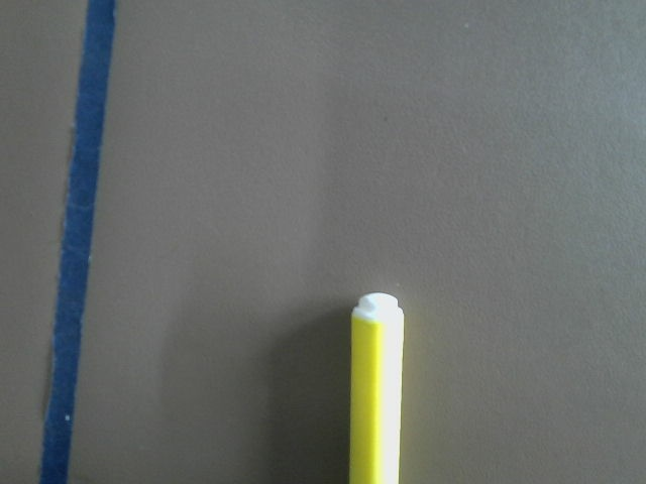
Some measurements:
What depth would a depth sensor at the camera report for the yellow pen at (x=375, y=394) (centimetres)?
14.6 centimeters
the depth at point (x=288, y=255) (centimetres)?
15.4 centimeters
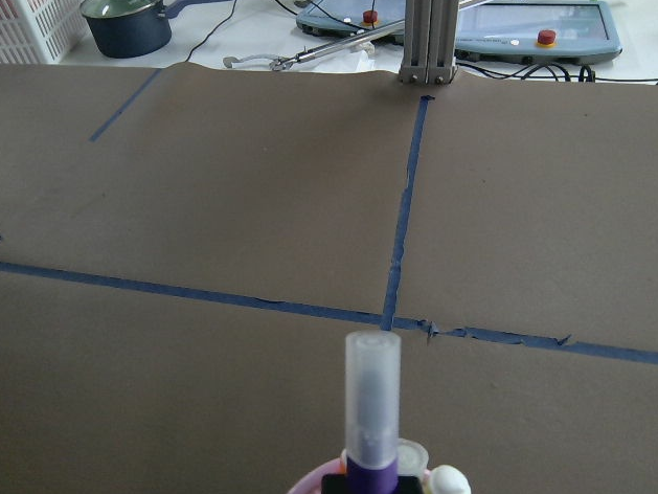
What depth would a depth sensor at the camera report for the metal post at (x=427, y=38) (centimetres)?
57.7 centimeters
the depth at the pot at (x=123, y=20) (centimetres)?
95.1 centimeters
